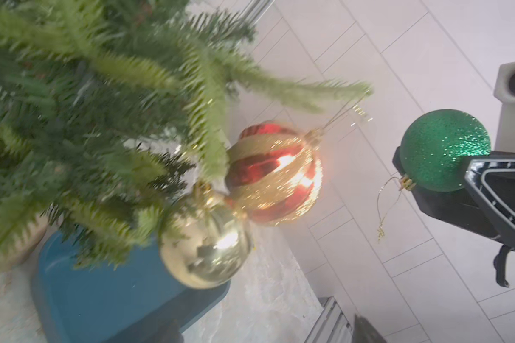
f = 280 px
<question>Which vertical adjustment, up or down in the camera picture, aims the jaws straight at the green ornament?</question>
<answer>Up.</answer>
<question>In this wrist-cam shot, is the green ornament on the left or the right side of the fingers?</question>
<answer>Right.</answer>
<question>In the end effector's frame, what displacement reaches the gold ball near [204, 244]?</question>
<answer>Left by 0.037 metres, down by 0.023 metres and forward by 0.060 metres.</answer>
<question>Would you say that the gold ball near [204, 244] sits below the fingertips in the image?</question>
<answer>No.</answer>
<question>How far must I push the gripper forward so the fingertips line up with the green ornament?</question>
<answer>~0.116 metres.</answer>
